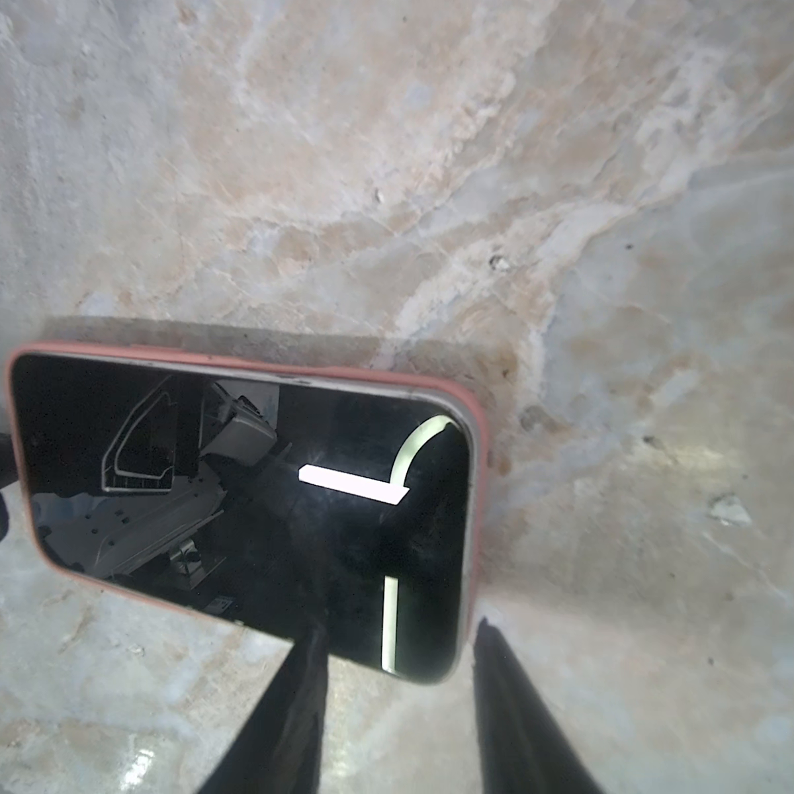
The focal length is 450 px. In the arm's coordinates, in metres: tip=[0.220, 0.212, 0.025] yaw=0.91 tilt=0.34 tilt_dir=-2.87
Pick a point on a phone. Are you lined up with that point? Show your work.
Phone: at (263, 494)
Where the gripper would land: (401, 634)
Offset right in the image ~ -0.035 m
Offset up in the image ~ 0.025 m
Image right, in the arm's axes = (cos(yaw), sin(yaw)) = (cos(0.91), sin(0.91)) = (0.614, 0.790)
Image up, in the arm's axes = (-sin(yaw), cos(yaw)) = (-0.790, 0.614)
Move = offset right * image right + offset up * image up = -0.035 * (0.614, 0.790) + 0.025 * (-0.790, 0.614) = (-0.041, -0.012) m
New position = tip + move = (0.220, 0.212) + (-0.041, -0.012) = (0.179, 0.200) m
Length of the move = sqrt((-0.041)**2 + (-0.012)**2) = 0.043 m
Lined up (within 0.02 m)? 0.043 >= 0.02, so no
